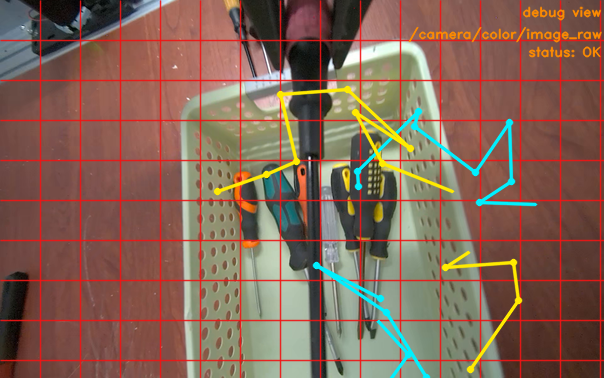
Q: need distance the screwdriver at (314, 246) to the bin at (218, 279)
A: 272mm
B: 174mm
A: B
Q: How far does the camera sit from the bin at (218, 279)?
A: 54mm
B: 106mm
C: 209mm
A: C
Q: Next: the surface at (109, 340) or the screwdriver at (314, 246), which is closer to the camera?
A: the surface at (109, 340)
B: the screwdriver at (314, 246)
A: B
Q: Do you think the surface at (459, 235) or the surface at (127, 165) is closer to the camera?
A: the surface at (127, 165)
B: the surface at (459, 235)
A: B
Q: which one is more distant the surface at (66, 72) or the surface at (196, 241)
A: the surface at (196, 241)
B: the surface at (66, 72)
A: B
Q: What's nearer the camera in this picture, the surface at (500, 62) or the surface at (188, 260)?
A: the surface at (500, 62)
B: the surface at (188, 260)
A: B
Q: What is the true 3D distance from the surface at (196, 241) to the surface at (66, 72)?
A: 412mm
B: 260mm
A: A
